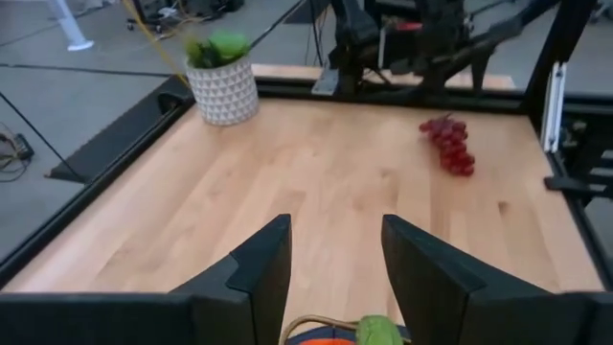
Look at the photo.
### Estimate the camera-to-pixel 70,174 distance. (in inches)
79.0 inches

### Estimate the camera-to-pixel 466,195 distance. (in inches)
18.4 inches

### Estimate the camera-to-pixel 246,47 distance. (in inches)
24.0 inches

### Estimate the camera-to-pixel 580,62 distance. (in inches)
104.1 inches

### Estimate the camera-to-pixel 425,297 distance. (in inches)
2.9 inches

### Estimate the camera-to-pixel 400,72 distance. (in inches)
19.8 inches

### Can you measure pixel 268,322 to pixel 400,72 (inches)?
19.8 inches

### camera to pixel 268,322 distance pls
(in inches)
2.8 inches

